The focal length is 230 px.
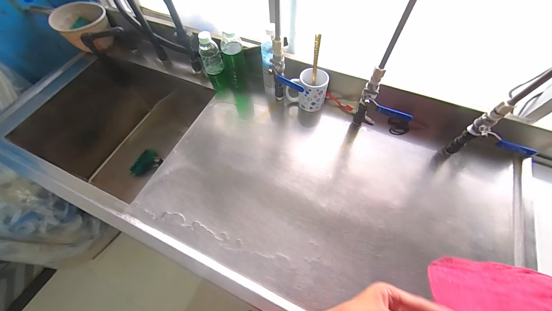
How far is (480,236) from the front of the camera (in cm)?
53.4

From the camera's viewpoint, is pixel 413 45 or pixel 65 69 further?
pixel 65 69

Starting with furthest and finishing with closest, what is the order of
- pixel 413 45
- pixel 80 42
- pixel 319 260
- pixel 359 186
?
pixel 80 42
pixel 413 45
pixel 359 186
pixel 319 260

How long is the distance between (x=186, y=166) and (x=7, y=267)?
4.962ft

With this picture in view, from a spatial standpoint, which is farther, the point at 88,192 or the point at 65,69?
the point at 65,69

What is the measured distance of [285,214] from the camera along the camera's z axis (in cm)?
56.3

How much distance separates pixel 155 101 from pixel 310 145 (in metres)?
0.832

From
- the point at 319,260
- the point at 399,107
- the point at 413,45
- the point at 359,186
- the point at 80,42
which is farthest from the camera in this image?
the point at 80,42

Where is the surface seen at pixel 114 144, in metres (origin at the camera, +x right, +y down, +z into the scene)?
(-0.739, -0.049, 1.060)

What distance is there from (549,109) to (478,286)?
486mm

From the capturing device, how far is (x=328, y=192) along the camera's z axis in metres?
0.589

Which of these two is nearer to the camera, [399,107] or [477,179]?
[477,179]

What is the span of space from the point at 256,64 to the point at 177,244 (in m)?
0.592

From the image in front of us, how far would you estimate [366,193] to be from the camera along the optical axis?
58.8 centimetres

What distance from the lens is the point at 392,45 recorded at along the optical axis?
463 millimetres

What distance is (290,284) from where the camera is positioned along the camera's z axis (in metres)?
0.497

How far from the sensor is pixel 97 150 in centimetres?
101.9

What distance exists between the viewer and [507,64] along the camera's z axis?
1.704ft

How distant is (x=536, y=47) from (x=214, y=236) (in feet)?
2.630

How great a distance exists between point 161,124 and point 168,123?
0.098 ft

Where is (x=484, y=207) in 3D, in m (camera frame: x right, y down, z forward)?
(0.508, 0.127, 0.566)

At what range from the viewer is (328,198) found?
581 millimetres

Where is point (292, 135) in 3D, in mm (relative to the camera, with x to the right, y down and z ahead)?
(58, -71, 833)
